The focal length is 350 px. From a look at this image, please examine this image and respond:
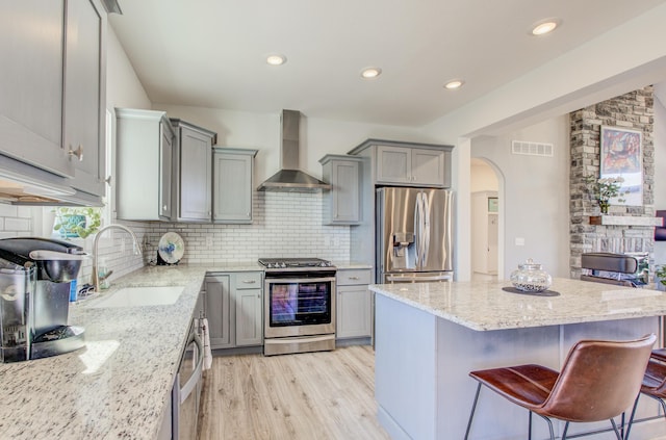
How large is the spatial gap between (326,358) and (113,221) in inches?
91.5

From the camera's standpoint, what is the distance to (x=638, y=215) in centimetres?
565

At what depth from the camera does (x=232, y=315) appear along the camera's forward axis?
11.9 ft

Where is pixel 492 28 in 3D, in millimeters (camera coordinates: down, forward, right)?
(-1335, 2469, 1113)

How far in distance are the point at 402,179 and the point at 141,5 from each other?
2881 millimetres

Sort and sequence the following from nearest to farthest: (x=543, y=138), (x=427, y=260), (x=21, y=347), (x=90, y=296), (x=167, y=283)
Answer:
1. (x=21, y=347)
2. (x=90, y=296)
3. (x=167, y=283)
4. (x=427, y=260)
5. (x=543, y=138)

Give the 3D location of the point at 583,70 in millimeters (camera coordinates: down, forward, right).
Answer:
(-1125, 2658, 1878)

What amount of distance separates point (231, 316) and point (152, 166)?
1671mm

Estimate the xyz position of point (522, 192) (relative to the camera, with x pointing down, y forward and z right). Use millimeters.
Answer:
(-405, 5301, 2842)

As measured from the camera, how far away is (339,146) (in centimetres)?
463

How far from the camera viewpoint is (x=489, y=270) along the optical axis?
6.95 metres

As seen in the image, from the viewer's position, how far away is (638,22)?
2316 mm

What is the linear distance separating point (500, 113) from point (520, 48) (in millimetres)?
818

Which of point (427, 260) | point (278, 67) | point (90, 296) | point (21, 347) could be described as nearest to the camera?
point (21, 347)

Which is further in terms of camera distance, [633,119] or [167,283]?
[633,119]

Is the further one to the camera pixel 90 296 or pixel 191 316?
pixel 90 296

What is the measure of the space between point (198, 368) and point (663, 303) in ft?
8.05

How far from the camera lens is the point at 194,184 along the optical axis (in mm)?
3607

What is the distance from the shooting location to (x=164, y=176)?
9.91 feet

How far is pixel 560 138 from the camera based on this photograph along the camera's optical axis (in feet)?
18.2

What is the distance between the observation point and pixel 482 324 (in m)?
1.51

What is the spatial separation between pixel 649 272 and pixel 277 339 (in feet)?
19.5

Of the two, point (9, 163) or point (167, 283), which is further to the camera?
point (167, 283)
